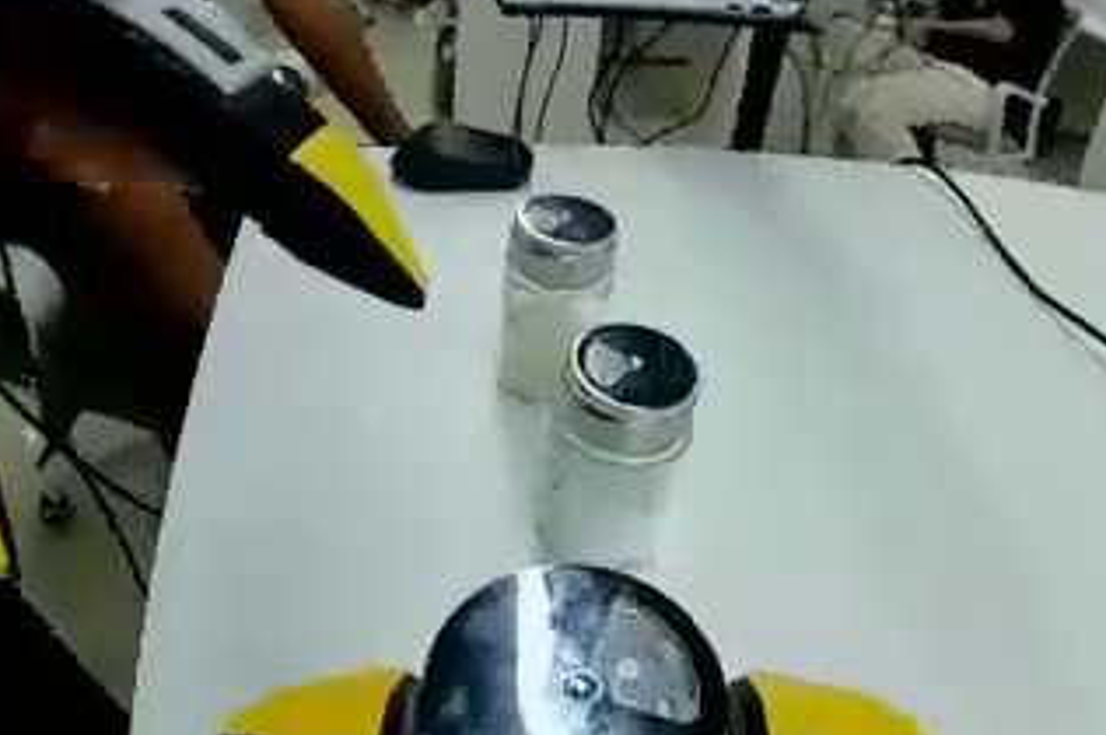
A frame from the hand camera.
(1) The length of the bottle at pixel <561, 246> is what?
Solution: Maybe 9.4 cm.
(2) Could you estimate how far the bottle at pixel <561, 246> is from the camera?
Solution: Depth: 29.2 cm.
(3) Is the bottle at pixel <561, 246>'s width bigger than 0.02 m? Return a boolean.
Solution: true
